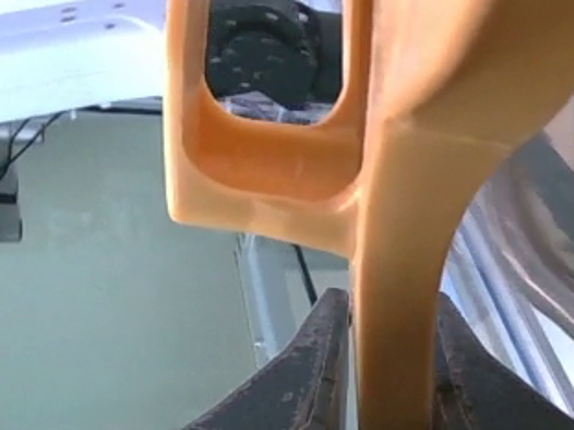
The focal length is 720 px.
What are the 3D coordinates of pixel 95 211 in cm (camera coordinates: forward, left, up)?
(109.8, 27.3, 0.5)

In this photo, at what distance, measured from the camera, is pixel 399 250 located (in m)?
0.084

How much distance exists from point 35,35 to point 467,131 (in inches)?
16.52

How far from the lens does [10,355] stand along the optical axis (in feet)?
4.182

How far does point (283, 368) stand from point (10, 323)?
1.217m

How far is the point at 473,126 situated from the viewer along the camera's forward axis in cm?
7.1

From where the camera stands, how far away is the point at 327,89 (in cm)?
47.2

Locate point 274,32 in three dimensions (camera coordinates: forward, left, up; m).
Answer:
(0.441, 0.007, 0.110)

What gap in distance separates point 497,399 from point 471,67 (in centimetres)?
4.7

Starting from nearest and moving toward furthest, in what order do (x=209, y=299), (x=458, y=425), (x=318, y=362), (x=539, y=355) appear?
1. (x=458, y=425)
2. (x=318, y=362)
3. (x=539, y=355)
4. (x=209, y=299)

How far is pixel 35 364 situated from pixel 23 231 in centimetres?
38.7

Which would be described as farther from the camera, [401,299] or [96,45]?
[96,45]

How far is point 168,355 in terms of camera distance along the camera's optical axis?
1.307 m

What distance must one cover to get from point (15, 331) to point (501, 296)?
103.6cm

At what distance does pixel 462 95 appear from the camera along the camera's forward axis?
0.068 m

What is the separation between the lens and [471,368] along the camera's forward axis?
10.4 centimetres

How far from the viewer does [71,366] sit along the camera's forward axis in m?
1.299

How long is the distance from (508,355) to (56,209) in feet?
2.782

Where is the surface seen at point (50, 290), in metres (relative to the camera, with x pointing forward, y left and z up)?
(1.189, 0.363, -0.119)

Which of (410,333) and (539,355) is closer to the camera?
(410,333)

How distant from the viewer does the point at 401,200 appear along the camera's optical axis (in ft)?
0.264

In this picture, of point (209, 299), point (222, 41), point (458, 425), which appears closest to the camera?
point (458, 425)
